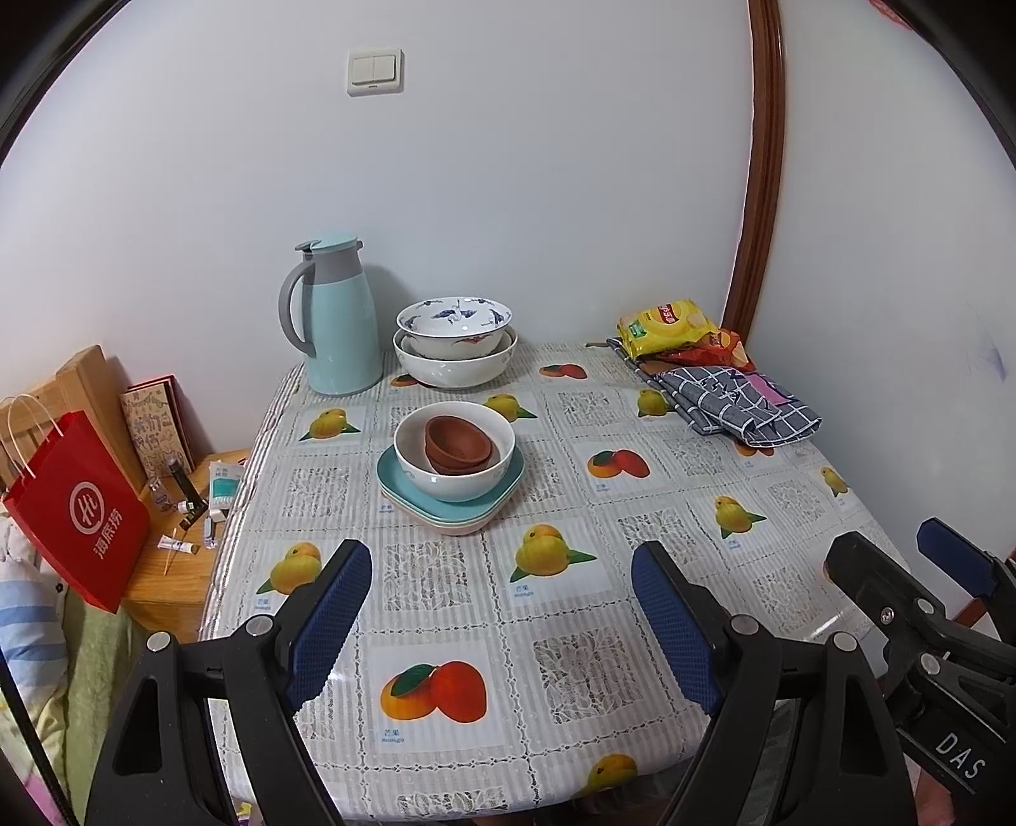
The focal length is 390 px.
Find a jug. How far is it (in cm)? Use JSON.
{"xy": [340, 345], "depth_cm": 52.6}
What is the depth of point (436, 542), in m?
0.372
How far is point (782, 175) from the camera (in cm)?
53.5
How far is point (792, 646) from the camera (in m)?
0.061
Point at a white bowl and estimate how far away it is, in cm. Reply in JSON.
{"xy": [449, 488], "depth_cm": 35.4}
